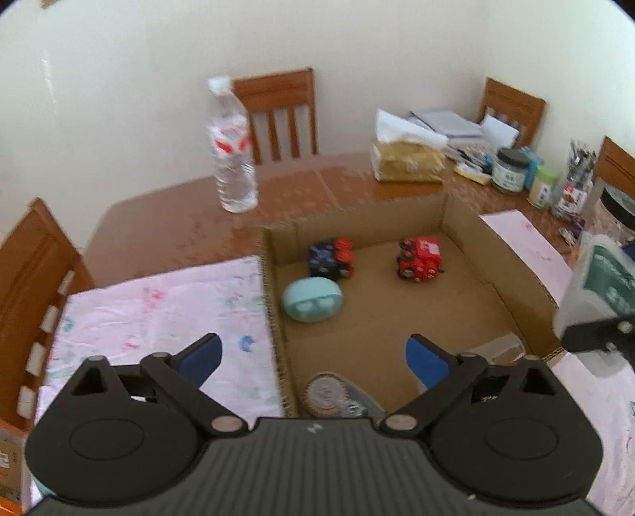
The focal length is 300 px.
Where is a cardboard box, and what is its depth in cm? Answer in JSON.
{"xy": [486, 296], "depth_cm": 29.2}
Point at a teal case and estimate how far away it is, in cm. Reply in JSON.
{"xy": [312, 300], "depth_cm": 28.5}
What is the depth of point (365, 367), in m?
0.253
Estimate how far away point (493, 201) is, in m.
0.465
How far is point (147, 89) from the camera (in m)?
0.871
